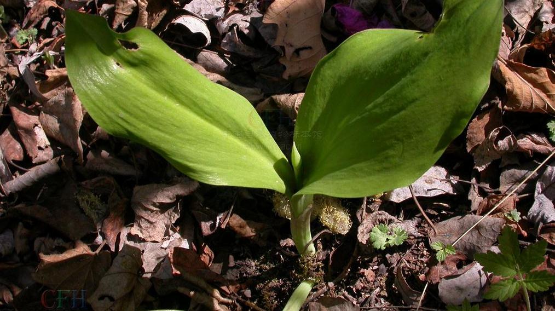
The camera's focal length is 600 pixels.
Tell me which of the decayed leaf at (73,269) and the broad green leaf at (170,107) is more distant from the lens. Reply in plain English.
Comparing the broad green leaf at (170,107) and the decayed leaf at (73,269), the more distant object is the decayed leaf.
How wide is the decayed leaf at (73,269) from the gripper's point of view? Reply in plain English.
The width of the decayed leaf at (73,269) is 0.029 m.
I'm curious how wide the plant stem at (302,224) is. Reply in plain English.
The width of the plant stem at (302,224) is 0.011 m.
